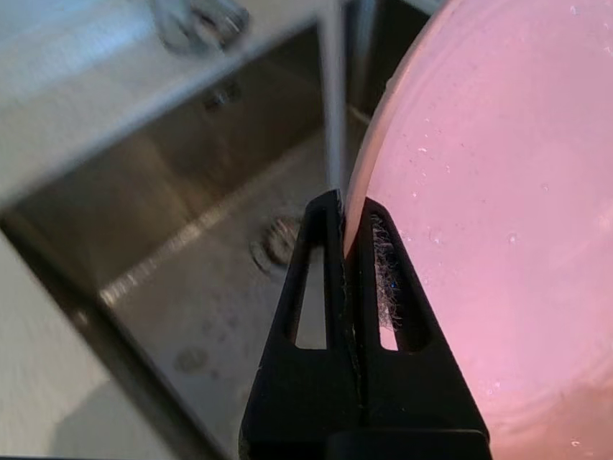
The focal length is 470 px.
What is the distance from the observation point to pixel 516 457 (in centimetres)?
17.2

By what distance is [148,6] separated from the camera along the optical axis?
1.526 ft

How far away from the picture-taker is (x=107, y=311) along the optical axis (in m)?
0.55

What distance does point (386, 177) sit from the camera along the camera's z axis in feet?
0.45

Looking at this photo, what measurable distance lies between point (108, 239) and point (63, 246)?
0.05 m

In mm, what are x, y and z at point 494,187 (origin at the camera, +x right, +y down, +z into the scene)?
(64, -15, 161)

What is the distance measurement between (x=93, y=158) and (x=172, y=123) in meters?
0.09

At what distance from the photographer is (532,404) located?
186 millimetres

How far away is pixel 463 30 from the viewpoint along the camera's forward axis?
0.13m

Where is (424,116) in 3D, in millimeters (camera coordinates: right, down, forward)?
(34, -33, 136)

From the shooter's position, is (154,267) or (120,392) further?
(154,267)

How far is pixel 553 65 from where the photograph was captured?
0.15 metres

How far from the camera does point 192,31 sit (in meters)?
0.44

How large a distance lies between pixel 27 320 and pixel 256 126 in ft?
1.10

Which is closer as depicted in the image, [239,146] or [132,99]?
[132,99]

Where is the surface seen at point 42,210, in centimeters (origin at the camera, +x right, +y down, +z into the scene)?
(-24.3, -1.8, 42.0)

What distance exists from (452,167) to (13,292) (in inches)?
13.26

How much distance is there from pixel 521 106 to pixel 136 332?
494mm

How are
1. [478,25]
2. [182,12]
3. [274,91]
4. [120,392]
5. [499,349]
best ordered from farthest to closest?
[274,91] > [182,12] > [120,392] > [499,349] > [478,25]

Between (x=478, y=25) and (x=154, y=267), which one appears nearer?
(x=478, y=25)

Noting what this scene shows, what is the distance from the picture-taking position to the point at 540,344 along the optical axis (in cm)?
18.7

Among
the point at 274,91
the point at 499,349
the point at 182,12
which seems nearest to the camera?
the point at 499,349

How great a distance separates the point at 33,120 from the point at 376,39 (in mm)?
411
